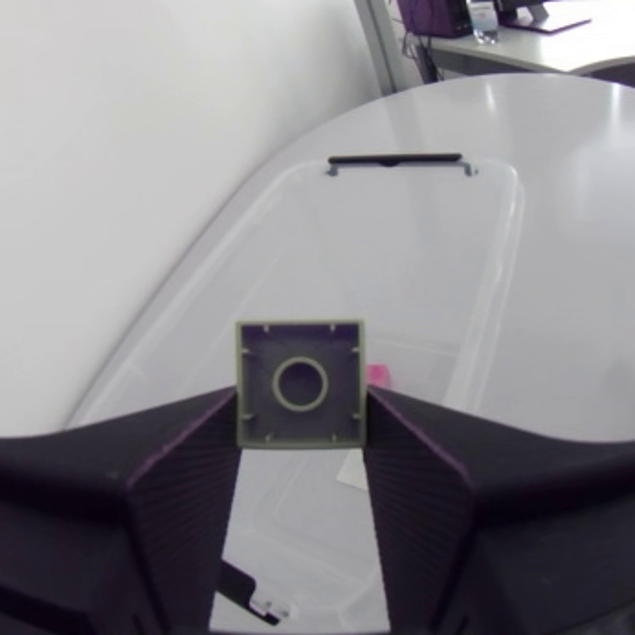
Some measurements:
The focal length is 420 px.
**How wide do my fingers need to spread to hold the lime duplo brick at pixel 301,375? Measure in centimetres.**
3.2 centimetres

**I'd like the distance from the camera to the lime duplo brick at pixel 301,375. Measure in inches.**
4.0 inches

